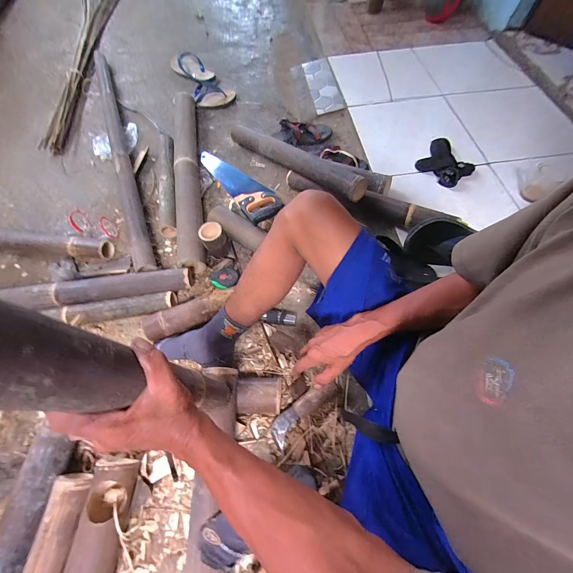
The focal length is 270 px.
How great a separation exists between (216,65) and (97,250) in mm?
1143

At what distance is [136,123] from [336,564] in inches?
58.85

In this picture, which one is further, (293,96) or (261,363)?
(293,96)

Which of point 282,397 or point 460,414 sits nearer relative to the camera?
point 460,414

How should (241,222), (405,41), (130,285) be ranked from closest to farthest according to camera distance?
(130,285) → (241,222) → (405,41)

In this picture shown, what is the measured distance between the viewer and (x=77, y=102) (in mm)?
1213

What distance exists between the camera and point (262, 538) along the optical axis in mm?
256

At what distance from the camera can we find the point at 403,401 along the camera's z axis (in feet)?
1.140

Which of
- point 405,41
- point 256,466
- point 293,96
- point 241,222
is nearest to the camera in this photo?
point 256,466

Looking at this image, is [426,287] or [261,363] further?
[261,363]

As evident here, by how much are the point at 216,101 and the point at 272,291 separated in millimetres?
1088

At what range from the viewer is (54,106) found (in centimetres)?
111.9

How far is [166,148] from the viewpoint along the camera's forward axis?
100.8 cm

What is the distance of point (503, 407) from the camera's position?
20.7 cm

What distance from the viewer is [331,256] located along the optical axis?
502 mm

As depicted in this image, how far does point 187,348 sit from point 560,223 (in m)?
0.653

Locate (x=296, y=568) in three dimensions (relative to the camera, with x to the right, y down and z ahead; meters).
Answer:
(0.009, 0.250, 0.240)

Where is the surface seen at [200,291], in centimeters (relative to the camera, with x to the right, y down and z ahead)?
(-25.6, 1.5, 80.5)

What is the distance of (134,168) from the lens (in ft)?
3.341

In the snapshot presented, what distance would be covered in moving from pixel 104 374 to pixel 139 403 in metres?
0.059

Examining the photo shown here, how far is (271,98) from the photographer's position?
1216 mm

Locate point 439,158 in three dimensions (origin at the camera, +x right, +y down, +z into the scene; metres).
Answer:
(0.509, -0.426, 0.900)

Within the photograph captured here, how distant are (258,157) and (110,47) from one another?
1.218m
